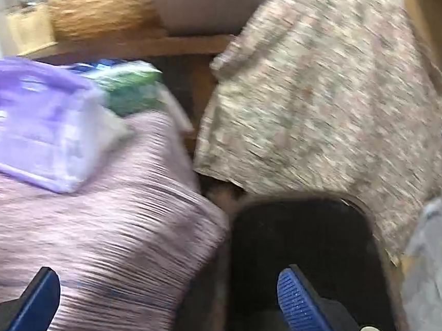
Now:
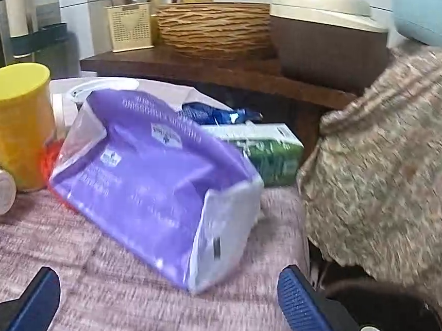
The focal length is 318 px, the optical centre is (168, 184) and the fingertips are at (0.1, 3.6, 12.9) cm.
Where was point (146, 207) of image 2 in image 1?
[27, 141]
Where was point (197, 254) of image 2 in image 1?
[65, 162]
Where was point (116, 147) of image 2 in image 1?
[3, 107]
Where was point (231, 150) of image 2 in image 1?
[73, 73]
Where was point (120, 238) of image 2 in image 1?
[12, 171]
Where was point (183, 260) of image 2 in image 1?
[55, 170]
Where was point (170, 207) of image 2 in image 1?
[43, 134]
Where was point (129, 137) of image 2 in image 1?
[9, 95]
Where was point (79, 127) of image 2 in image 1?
out of view
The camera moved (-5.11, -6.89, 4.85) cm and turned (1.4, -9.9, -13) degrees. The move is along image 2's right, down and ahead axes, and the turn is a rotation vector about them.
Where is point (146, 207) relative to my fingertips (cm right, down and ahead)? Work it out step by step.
In image 1: (27, 141)
Lens distortion: too large to triangulate
Estimated depth: about 21.8 cm
Right of the camera = (x - centre x) * depth / focal length = (146 - 168) * 21.8 / 318 = -1.5 cm
Down from the camera = (y - centre y) * depth / focal length = (207 - 184) * 21.8 / 318 = 1.6 cm
Offset = (right, down, depth) - fingertips = (-1.5, 1.6, 21.8) - (0.1, 3.6, 12.9) = (-1.6, -2.0, 8.9) cm
Is that point where the fingertips would close? no
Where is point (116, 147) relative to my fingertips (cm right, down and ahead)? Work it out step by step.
In image 1: (3, 107)
Lens distortion: too large to triangulate
Estimated depth: about 25.1 cm
Right of the camera = (x - centre x) * depth / focal length = (116 - 168) * 25.1 / 318 = -4.1 cm
Down from the camera = (y - centre y) * depth / focal length = (147 - 184) * 25.1 / 318 = -2.9 cm
Offset = (right, down, depth) - fingertips = (-4.1, -2.9, 25.1) - (0.1, 3.6, 12.9) = (-4.2, -6.5, 12.2) cm
Is that point where the fingertips would close? no
